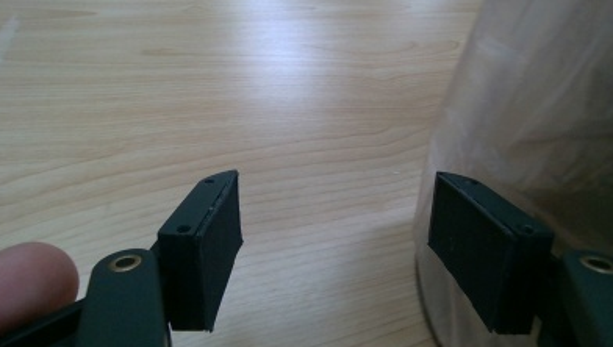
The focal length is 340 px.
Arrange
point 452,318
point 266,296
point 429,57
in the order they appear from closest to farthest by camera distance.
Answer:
point 452,318 < point 266,296 < point 429,57

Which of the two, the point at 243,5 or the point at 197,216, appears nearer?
the point at 197,216

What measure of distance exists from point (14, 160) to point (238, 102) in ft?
0.392

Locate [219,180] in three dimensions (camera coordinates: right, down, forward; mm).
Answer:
(-25, 2, 98)

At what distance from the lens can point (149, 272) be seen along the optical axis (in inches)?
2.53

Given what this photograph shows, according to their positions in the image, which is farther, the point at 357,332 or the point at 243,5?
the point at 243,5

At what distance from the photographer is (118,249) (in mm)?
149

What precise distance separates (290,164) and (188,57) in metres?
0.115

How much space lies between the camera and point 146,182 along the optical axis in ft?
0.562

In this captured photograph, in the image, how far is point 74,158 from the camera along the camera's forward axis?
0.174m

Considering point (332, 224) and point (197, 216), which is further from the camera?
point (332, 224)

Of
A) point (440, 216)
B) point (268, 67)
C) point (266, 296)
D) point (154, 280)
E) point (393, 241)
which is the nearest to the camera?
point (154, 280)

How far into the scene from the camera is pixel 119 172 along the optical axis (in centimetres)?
17.2

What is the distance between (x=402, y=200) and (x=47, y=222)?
6.84 inches

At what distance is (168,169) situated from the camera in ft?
0.583

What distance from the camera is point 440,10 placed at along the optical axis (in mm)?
336

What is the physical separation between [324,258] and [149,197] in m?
0.091

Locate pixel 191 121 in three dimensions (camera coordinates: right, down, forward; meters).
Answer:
(-0.068, -0.031, 0.201)

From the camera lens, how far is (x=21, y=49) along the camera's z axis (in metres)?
0.219

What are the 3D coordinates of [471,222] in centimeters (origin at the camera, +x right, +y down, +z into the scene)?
(4.0, 1.2, 8.2)

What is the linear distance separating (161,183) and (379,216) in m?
0.113

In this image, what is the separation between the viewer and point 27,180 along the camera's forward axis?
16.3 centimetres

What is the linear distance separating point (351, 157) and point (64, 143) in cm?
15.6
